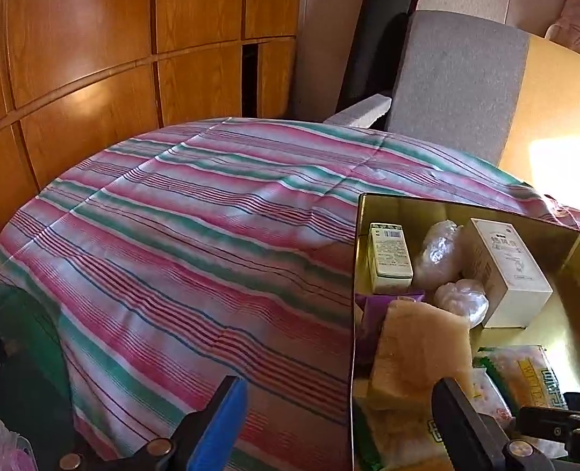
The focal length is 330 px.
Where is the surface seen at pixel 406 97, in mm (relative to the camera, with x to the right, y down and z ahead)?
(347, -452, 939)

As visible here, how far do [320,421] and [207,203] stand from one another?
300 mm

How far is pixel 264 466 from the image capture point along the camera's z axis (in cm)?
16.1

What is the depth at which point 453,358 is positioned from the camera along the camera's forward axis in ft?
0.49

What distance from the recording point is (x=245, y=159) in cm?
51.6

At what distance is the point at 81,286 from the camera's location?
29.1 cm

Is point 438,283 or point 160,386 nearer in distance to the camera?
point 160,386

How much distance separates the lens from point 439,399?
9.3 cm

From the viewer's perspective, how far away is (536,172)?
0.80 m

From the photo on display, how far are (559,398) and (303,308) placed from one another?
0.689ft

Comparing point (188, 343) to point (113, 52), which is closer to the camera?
point (188, 343)

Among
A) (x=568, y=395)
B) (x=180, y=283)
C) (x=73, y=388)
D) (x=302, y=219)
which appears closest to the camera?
(x=568, y=395)

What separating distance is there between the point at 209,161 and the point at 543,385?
51.5cm

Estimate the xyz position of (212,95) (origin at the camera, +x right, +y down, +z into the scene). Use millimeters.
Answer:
(-256, -450, 970)

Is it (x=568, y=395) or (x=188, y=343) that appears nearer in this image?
(x=568, y=395)

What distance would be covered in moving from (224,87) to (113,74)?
0.44 m

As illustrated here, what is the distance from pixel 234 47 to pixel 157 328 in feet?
3.29

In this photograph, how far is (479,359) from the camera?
7.76 inches

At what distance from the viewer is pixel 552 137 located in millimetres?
734

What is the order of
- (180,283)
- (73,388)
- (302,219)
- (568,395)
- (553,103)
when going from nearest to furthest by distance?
1. (568,395)
2. (73,388)
3. (180,283)
4. (302,219)
5. (553,103)

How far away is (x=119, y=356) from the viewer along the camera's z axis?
0.23m

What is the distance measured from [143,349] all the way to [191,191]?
251 mm

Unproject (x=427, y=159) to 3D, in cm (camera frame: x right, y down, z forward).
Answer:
(21.7, -13.0, 49.4)
